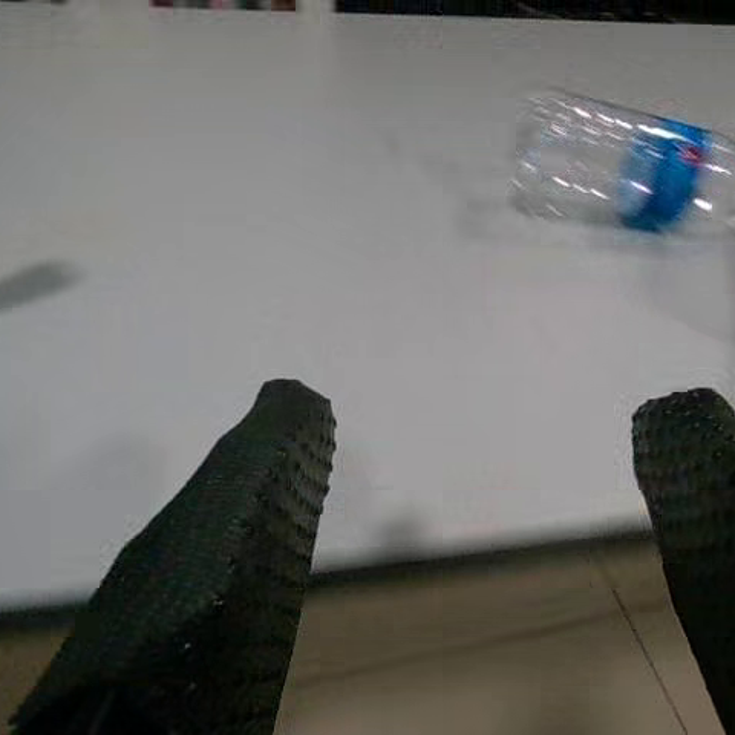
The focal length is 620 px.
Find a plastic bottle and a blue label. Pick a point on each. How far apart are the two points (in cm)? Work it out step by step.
Plastic bottle: at (597, 161), depth ≈ 29.8 cm
Blue label: at (662, 164), depth ≈ 29.0 cm
Offset in the image plane ≈ 2.8 cm
Depth offset = 29.8 - 29.0 = 0.8 cm
Distance = √(offset in the image plane² + depth offset²) = √(2.8² + 0.8²) = 2.9 cm
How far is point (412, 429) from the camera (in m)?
0.20
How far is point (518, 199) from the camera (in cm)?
32.3
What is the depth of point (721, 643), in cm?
7.4
